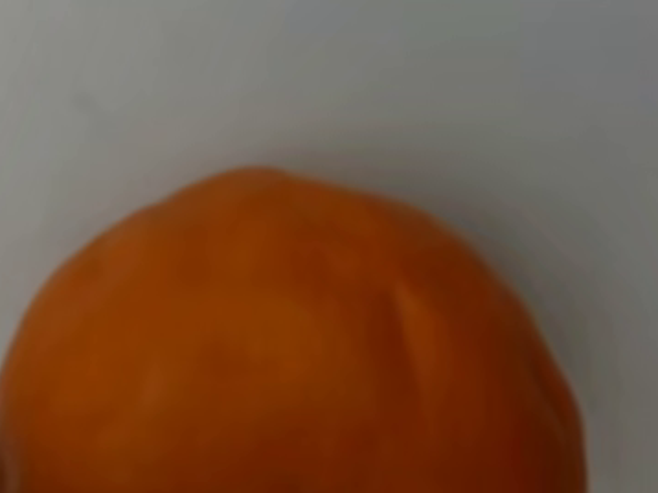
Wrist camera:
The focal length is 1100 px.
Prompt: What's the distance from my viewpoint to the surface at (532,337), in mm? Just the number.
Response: 142

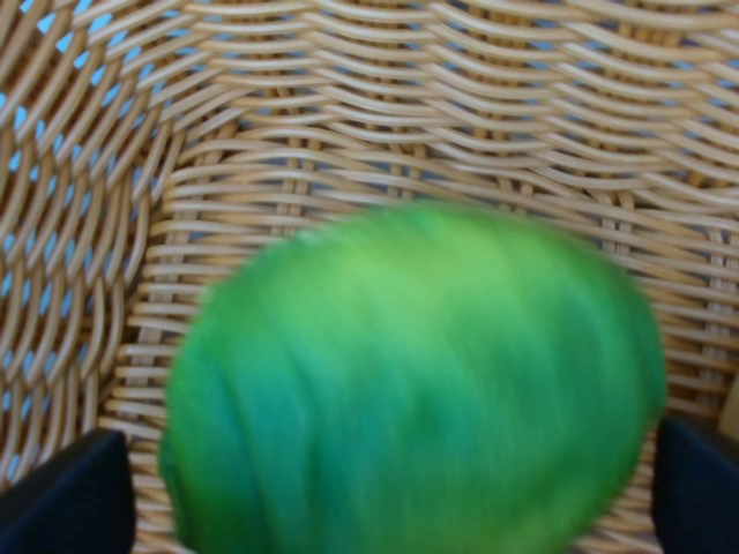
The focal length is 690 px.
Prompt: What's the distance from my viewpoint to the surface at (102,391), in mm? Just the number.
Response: 171

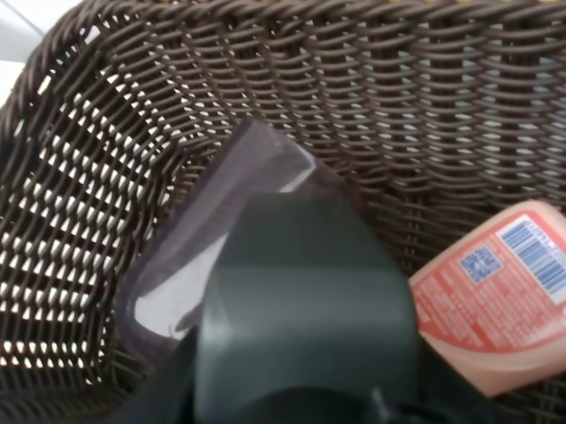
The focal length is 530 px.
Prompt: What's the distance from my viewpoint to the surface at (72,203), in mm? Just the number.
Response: 260

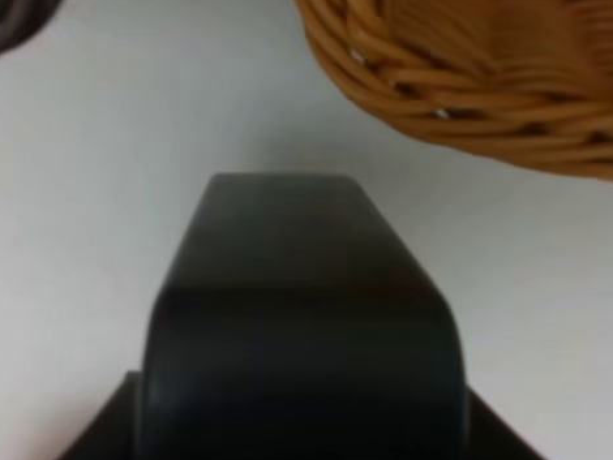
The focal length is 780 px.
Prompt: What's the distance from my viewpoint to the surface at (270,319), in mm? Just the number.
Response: 87

